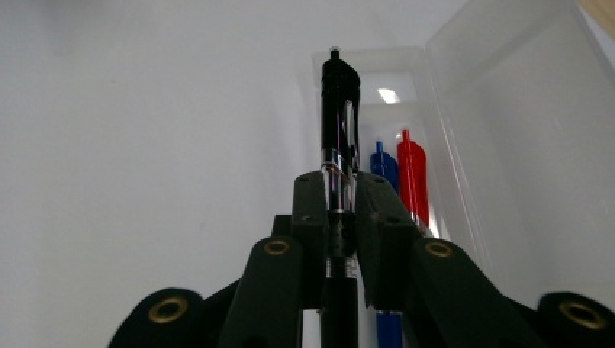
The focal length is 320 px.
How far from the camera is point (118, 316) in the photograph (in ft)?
0.535

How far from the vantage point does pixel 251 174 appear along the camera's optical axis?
0.192 meters

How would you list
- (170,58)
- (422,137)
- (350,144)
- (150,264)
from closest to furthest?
(350,144)
(150,264)
(422,137)
(170,58)

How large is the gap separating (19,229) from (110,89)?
4.06 inches

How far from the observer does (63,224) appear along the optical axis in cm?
18.2

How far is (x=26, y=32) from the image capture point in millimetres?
240

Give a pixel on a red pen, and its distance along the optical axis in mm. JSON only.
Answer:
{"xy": [412, 174], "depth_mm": 179}

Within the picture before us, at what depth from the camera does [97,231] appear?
0.592 ft

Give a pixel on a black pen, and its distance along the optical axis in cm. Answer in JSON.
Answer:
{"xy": [337, 109], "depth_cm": 11.7}

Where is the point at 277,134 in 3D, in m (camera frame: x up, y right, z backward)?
(0.025, -0.019, -0.202)

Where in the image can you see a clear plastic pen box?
[509,122]

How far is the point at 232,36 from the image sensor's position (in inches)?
9.23

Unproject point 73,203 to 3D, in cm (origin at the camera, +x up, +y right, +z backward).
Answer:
(-1.8, -14.0, -18.7)

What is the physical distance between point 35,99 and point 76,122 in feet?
0.128

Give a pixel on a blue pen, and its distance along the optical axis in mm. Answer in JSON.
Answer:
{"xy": [380, 166], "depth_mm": 183}

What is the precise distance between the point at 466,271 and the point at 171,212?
165mm

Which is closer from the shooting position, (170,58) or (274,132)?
(274,132)

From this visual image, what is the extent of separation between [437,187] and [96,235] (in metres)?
0.200

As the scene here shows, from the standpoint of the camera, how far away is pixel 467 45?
0.171 m

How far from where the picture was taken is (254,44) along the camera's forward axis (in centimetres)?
23.1

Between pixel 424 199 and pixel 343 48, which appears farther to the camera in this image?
pixel 343 48
